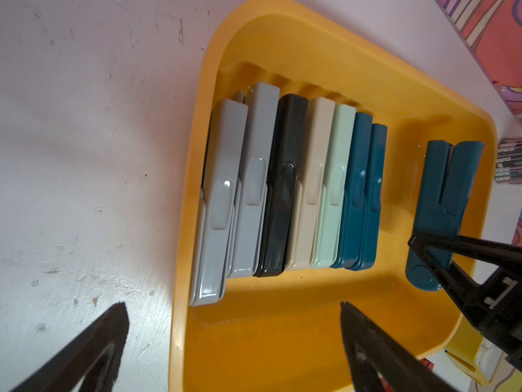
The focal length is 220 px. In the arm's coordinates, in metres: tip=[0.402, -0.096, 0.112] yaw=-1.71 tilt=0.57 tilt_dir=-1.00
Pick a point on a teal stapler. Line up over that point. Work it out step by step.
Teal stapler: at (444, 190)
Spot straight below the gripper: (191, 260)
Offset right in the picture ≈ 0.247 m
Offset up in the picture ≈ 0.038 m
Picture right, in the arm's axes = (cos(yaw), sin(yaw)) = (cos(-1.71), sin(-1.71)) = (-0.139, -0.990)
Picture up, in the arm's axes = (-sin(yaw), cos(yaw)) = (0.990, -0.139)
Move = offset right * picture right + offset up * picture up = 0.247 * (-0.139, -0.990) + 0.038 * (0.990, -0.139) = (0.003, -0.250) m
Target = tip + move = (0.402, -0.096) + (0.003, -0.250) = (0.405, -0.346) m
Distance to move = sqrt(0.003^2 + (-0.250)^2) = 0.250 m
Lined up already (within 0.02 m)? 0.250 >= 0.02, so no
